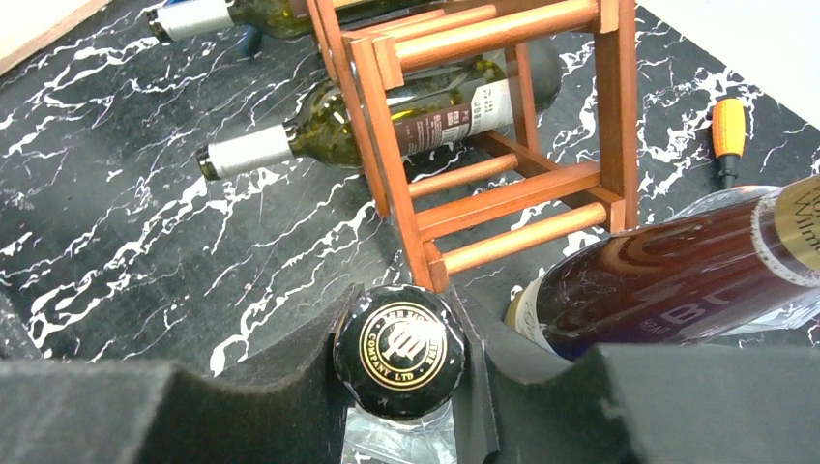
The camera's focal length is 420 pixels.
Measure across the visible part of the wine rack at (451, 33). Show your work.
Actual size ≈ 16.7 cm
Opposite edges: (359, 145), (635, 145)
Size in pixels = 635 − 359 = 276 px
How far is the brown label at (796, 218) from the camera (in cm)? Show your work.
Actual size ≈ 2.2 cm
Opposite edges: (796, 183), (796, 259)
Size in pixels = 259 − 183 = 76 px
Distance = focal length × actual size ÷ size in pixels = 420 × 2.2 ÷ 76 = 12.2 cm
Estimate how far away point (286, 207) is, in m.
0.400
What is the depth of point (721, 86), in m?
0.458
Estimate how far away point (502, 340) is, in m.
0.090
